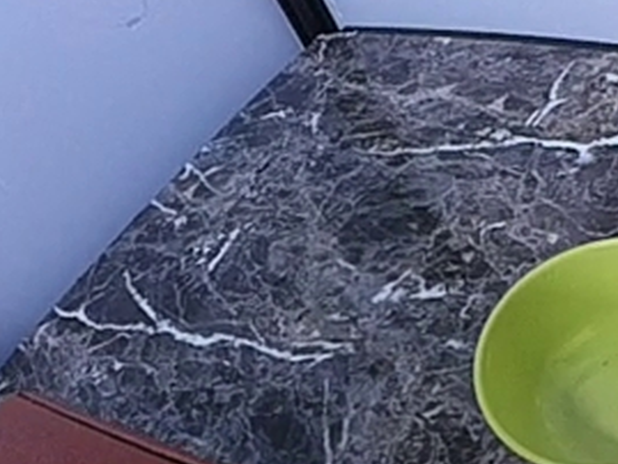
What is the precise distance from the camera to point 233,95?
2.451 feet

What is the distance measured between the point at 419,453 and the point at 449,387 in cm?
3.8

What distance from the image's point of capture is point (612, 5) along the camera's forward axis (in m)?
0.516

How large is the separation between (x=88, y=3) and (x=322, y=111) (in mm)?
221

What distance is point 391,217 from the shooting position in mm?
484

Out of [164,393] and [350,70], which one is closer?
[164,393]

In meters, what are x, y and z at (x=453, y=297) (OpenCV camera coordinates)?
(0.077, 0.034, 0.411)

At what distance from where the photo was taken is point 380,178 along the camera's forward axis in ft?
1.702

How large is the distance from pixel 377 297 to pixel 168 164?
0.339 meters

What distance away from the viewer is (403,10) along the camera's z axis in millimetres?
686

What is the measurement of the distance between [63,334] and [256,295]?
0.175m

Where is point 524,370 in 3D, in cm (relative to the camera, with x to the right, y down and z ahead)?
(9.1, 5.8, 31.9)

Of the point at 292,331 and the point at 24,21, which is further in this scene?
the point at 24,21

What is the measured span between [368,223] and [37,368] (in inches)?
10.58

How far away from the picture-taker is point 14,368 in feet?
1.881

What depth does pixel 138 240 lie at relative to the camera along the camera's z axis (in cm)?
61.3

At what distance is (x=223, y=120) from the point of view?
0.746m

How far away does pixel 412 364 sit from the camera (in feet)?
1.287

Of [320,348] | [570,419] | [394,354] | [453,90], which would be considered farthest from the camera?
[453,90]

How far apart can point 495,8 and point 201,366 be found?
1.180 ft

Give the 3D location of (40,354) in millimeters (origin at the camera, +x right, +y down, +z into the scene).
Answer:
(-205, 89, 570)

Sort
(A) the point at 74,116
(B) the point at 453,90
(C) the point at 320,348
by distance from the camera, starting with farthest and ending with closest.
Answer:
1. (A) the point at 74,116
2. (B) the point at 453,90
3. (C) the point at 320,348

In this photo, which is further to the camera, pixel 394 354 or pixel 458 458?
pixel 394 354
